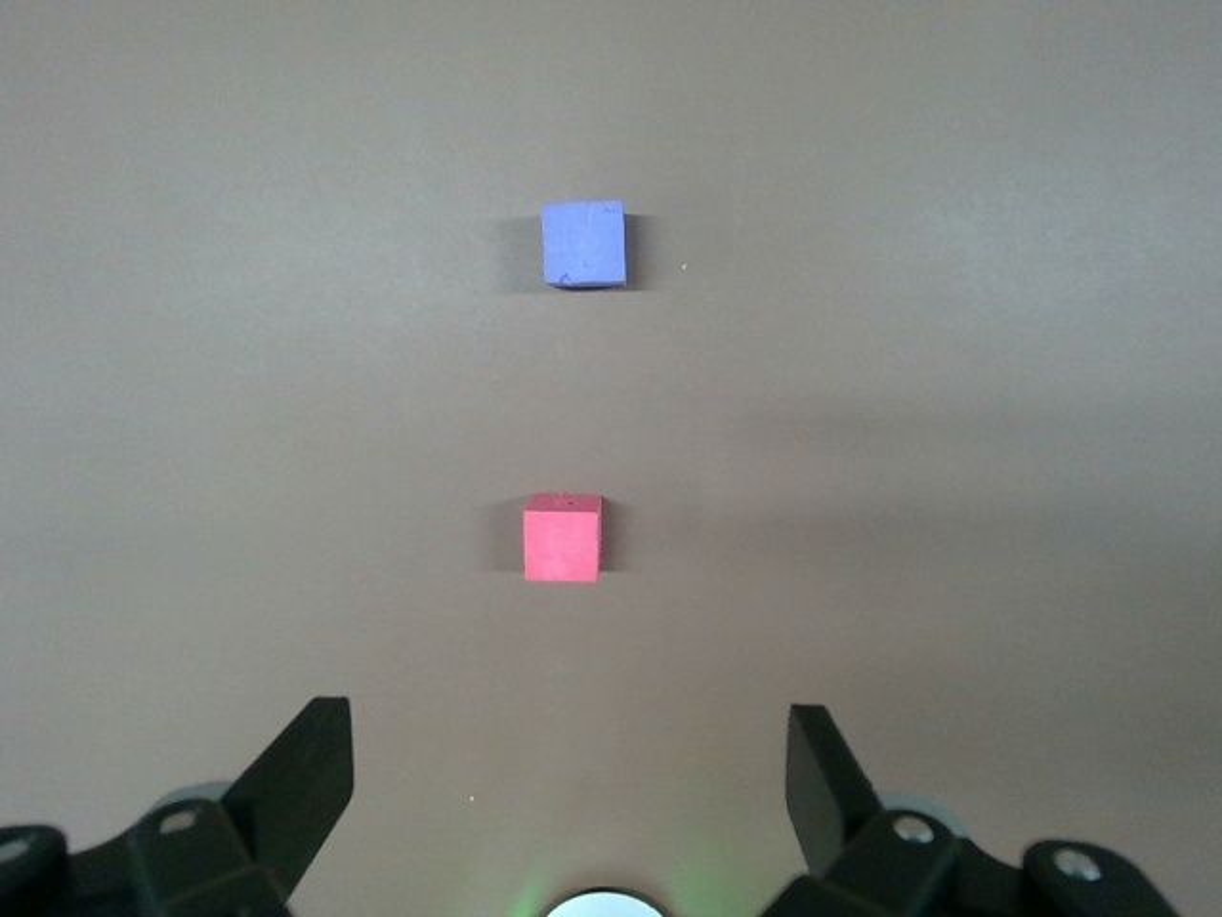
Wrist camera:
Looking at this image, is the purple-blue cube at pixel (583, 230) narrow enough for a gripper whose fingers open to 3 cm? Answer: No.
To get to the purple-blue cube at pixel (583, 230), what vertical direction in the photo does the pinkish-red cube at pixel (562, 524) need to move in? Answer: Up.
Is the gripper opening of 3 cm too narrow to fit around the pinkish-red cube at pixel (562, 524)? Answer: Yes.
